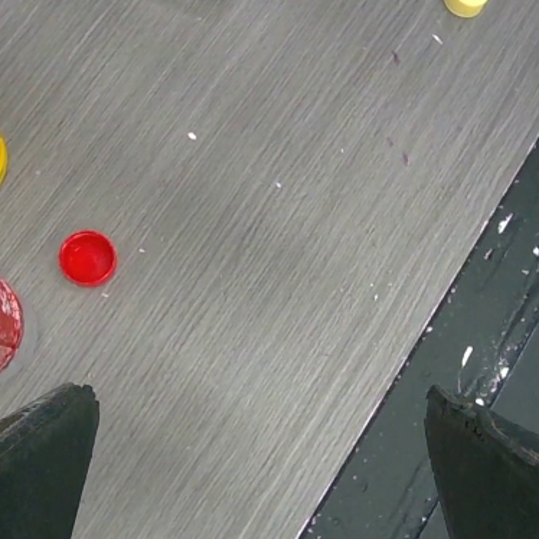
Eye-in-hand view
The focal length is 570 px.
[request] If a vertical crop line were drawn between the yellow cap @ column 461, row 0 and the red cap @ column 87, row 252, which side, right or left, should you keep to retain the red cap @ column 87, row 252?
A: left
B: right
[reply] A
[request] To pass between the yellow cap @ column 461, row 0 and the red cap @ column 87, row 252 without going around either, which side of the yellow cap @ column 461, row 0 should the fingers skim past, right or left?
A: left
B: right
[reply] A
